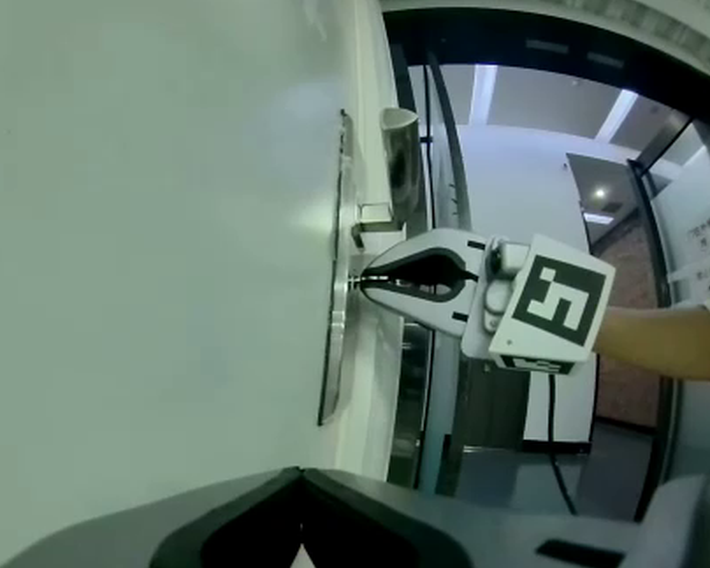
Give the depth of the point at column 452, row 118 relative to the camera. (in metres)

Approximately 0.833 metres.

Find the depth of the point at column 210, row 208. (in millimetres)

Approximately 91 millimetres.

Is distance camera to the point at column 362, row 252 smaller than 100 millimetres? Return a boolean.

False

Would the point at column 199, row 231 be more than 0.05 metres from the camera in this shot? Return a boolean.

True

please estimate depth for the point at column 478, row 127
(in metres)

Approximately 3.746 metres.

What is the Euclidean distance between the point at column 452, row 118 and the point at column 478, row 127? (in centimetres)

Approximately 375.5 centimetres.

